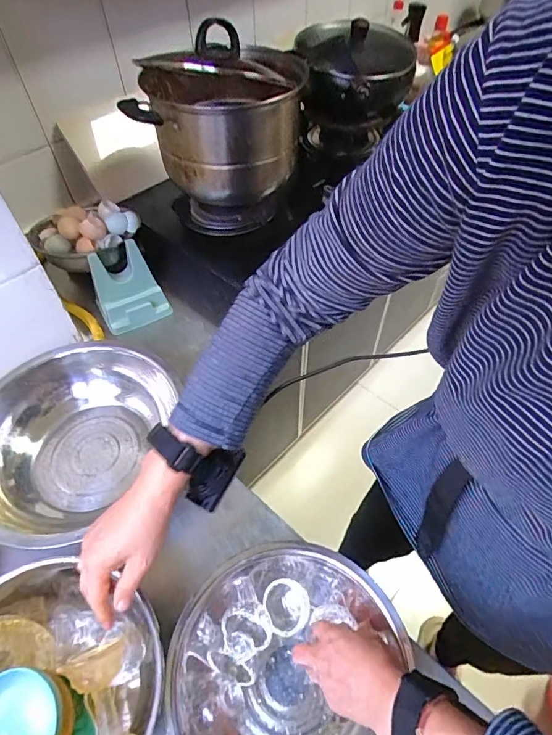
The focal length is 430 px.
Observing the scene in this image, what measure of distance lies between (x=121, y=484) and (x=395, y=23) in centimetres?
134.8

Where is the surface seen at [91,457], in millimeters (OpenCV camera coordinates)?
(-272, 133, 634)

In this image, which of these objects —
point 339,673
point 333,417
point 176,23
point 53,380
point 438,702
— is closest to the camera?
point 438,702

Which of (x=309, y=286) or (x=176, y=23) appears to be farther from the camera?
(x=176, y=23)

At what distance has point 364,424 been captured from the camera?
160.0 cm

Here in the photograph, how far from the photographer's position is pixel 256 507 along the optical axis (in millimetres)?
592

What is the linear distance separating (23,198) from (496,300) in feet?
3.18

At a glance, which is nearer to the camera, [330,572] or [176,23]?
[330,572]

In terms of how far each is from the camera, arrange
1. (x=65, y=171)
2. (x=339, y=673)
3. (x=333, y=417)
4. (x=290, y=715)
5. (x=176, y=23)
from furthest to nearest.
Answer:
(x=333, y=417), (x=65, y=171), (x=176, y=23), (x=290, y=715), (x=339, y=673)

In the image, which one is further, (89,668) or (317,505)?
(317,505)

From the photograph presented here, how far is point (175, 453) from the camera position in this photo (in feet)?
1.26

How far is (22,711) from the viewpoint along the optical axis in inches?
15.80

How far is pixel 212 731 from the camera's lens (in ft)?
1.38

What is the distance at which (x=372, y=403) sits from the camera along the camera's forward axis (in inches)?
61.99

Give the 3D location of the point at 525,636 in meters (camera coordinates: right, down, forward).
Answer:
(0.266, 0.287, 0.458)

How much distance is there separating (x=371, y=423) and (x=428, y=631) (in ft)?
2.27

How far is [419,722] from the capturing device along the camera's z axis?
1.028 feet

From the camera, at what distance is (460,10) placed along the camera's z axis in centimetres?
144.1

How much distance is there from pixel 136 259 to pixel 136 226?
6.4cm

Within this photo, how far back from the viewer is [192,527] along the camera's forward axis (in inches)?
22.50

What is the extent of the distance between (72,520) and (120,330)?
0.35m

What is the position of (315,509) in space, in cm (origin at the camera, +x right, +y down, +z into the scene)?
(14.3, 52.0, 156.7)

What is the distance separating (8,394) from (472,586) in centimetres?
65.2
